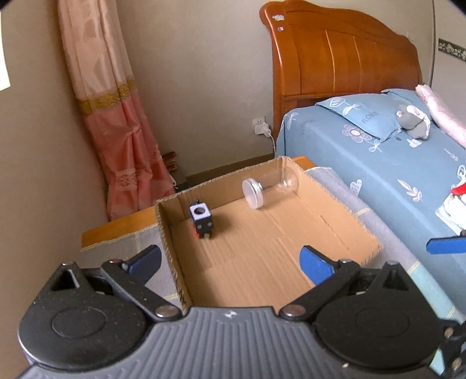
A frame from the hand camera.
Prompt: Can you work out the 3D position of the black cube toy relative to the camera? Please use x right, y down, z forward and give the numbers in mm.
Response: (-43, 30, 315)

